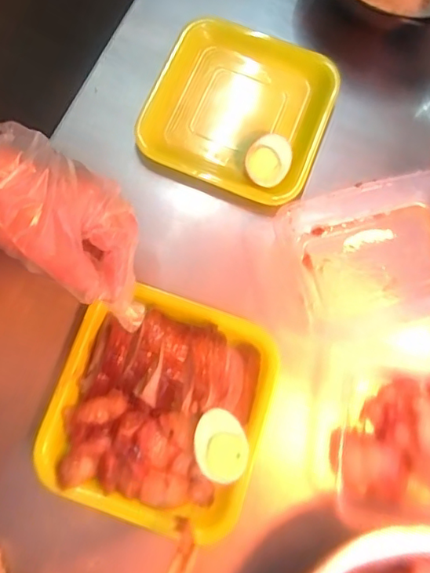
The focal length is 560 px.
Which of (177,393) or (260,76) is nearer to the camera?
(177,393)

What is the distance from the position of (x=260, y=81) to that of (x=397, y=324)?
0.811ft

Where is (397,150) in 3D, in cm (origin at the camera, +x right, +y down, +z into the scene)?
(16.8, -12.5, 49.7)

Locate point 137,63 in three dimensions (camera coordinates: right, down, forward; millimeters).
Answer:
(-75, -216, 509)

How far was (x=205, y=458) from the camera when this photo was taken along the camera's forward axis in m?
0.435

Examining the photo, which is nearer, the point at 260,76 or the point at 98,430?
the point at 98,430

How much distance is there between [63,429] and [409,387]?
0.266 meters

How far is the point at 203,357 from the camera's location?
434 mm

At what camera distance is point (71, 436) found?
44.3 cm

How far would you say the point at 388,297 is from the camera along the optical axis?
0.486 meters

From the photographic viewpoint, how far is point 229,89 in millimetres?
491

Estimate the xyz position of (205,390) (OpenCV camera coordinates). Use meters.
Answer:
(-0.007, 0.072, 0.434)

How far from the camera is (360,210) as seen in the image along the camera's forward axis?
1.589 ft

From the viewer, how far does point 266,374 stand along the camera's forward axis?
45.4cm

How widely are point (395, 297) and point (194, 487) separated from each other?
21.6cm

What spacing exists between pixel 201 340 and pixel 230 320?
0.030 metres

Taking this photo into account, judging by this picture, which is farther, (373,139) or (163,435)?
(373,139)

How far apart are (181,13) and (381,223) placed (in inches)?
11.23

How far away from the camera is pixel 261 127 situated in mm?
492

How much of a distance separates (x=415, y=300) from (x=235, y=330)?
0.524 ft

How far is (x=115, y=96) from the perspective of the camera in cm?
50.1
